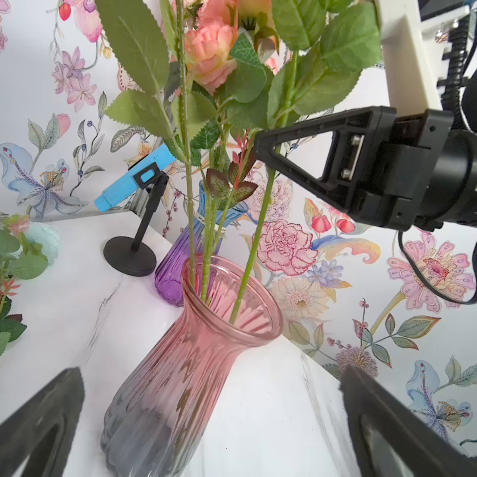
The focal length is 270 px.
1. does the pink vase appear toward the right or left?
Left.
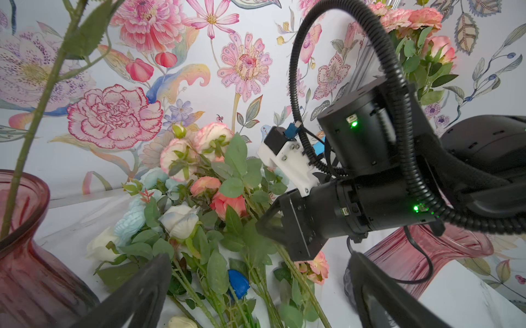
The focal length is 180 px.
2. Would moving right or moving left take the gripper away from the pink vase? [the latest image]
Left.
